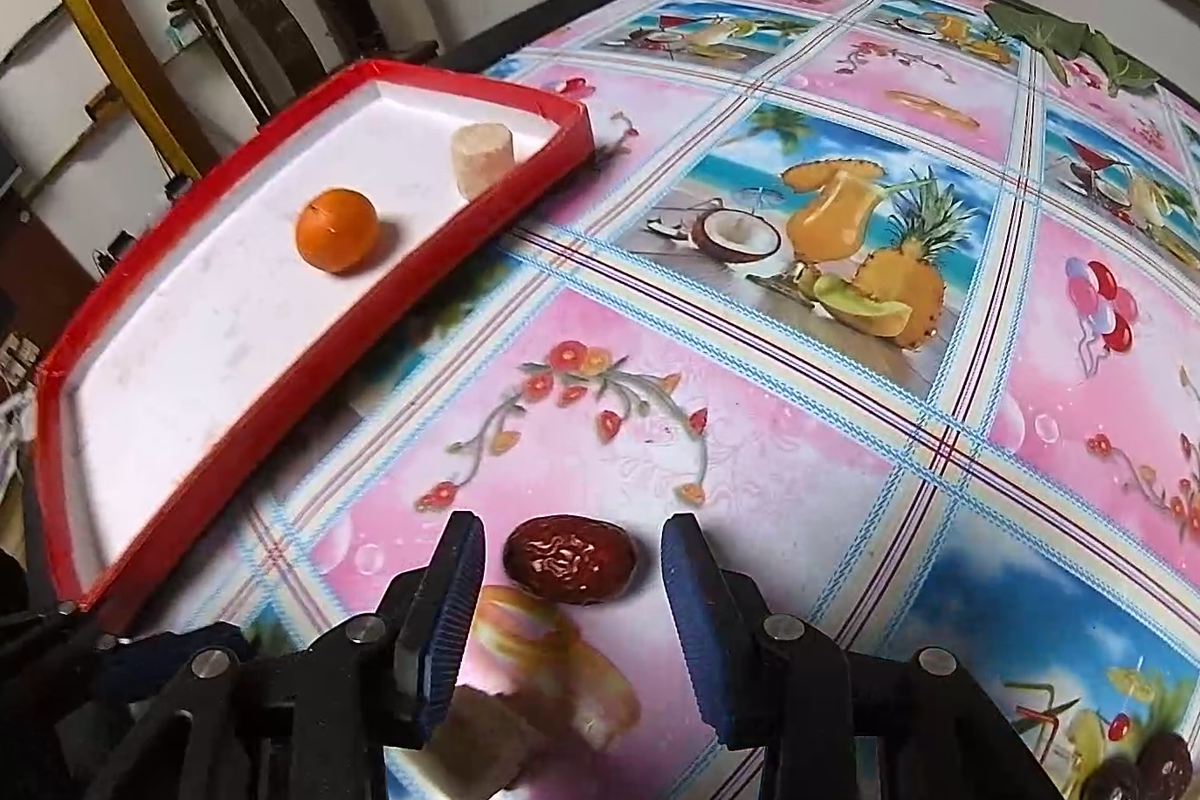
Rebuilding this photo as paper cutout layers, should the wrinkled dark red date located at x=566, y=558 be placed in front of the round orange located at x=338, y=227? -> Yes.
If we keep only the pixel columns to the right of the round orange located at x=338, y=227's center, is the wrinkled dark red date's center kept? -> Yes.
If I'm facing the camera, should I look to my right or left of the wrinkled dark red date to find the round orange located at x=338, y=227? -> Right.
